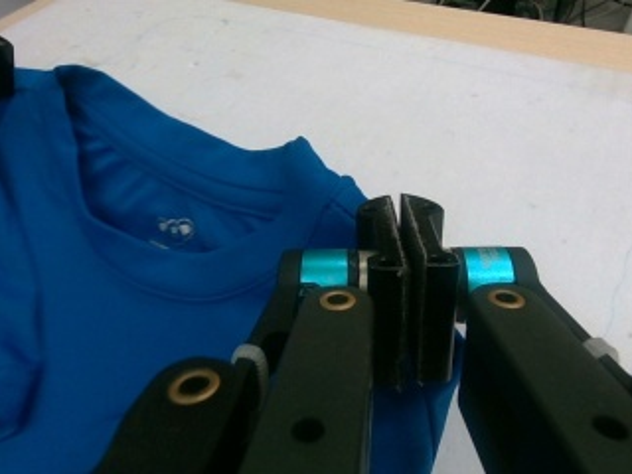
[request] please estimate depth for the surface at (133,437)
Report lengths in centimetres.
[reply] The depth is 5.2cm.
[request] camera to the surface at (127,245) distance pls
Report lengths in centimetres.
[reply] Roughly 20.7cm from the viewpoint.
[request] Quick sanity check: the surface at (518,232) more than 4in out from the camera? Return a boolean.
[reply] True
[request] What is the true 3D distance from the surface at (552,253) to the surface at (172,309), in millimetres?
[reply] About 167mm, straight-line.
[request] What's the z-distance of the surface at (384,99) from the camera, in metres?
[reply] About 0.265m from the camera.
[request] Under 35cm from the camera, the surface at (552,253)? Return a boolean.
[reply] True
